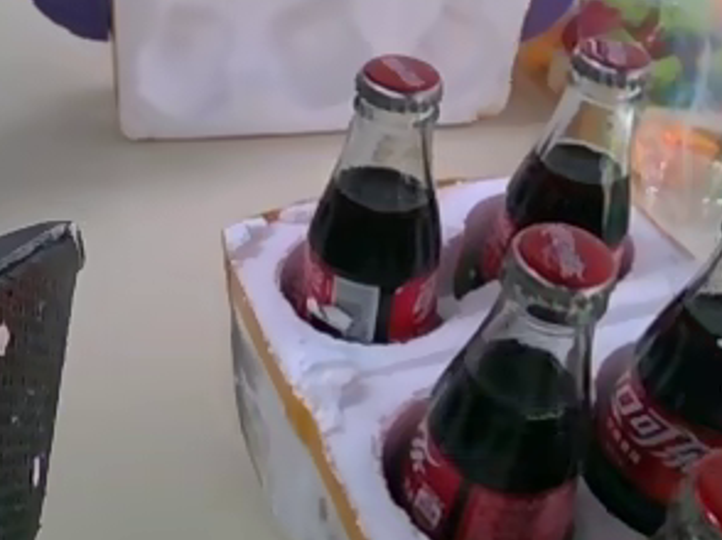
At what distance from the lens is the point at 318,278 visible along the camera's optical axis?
343mm

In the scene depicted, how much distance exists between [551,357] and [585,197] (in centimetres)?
11.6

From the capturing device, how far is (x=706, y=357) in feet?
0.969

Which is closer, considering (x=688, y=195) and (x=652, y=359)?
(x=652, y=359)

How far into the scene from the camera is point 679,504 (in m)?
0.206

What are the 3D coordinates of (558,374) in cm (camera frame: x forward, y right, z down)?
(26.5, 5.2, 2.7)

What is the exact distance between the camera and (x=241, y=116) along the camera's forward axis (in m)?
0.581

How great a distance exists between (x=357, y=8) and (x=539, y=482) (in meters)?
0.359

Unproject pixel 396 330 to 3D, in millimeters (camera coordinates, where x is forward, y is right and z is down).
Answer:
(346, 12, 21)

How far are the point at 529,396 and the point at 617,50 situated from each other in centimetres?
14.7

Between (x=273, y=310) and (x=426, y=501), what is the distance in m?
0.088

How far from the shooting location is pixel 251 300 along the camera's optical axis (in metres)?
0.346

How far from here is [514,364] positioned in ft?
0.867

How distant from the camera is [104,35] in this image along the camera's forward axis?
0.546 metres

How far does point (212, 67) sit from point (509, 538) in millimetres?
353

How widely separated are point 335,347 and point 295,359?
0.051 ft

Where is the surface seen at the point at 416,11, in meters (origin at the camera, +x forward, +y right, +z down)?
(0.576, 0.033, -0.156)

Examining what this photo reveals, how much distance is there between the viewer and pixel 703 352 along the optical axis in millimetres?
295

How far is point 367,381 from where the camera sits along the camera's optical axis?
1.061ft

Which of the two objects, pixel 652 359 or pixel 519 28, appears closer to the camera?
pixel 652 359
